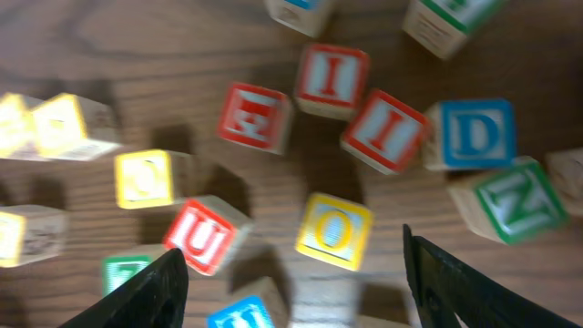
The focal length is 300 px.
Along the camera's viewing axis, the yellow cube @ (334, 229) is 141 millimeters out.
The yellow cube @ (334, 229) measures 31 millimeters across.
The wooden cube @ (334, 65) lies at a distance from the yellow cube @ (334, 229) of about 80 millimeters.
